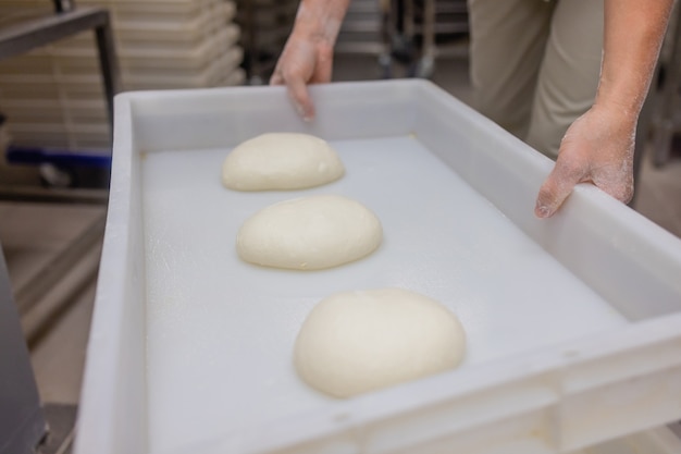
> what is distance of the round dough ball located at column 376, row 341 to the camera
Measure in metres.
0.888 metres
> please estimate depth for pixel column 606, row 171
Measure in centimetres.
101.6 centimetres
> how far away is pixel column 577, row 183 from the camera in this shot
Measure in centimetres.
101.6 centimetres
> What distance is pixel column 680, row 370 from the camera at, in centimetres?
80.1 centimetres
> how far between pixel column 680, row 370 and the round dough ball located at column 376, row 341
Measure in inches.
10.6 inches
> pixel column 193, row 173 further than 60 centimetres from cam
Yes
